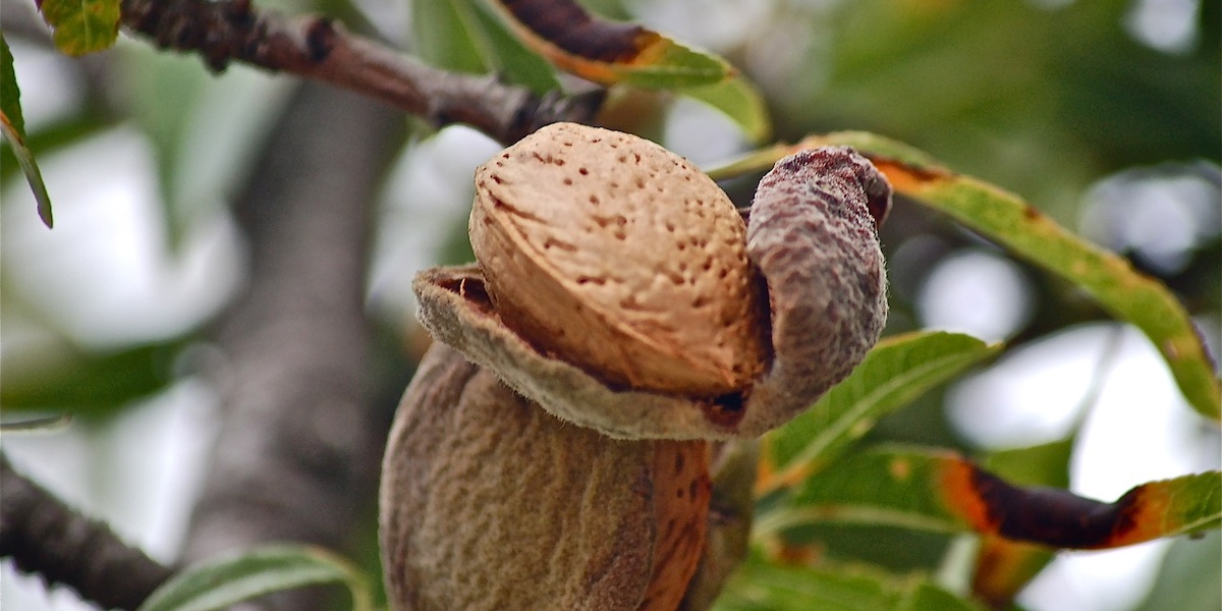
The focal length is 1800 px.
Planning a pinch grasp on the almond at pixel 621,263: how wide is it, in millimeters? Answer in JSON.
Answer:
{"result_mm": 18}
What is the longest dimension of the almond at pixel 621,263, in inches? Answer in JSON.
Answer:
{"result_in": 1.0}
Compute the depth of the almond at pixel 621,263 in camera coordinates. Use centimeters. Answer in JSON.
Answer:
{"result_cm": 13.7}
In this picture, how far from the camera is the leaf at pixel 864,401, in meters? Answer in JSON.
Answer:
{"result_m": 0.194}
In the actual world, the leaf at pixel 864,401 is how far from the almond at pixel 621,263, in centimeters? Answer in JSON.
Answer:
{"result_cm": 6.4}
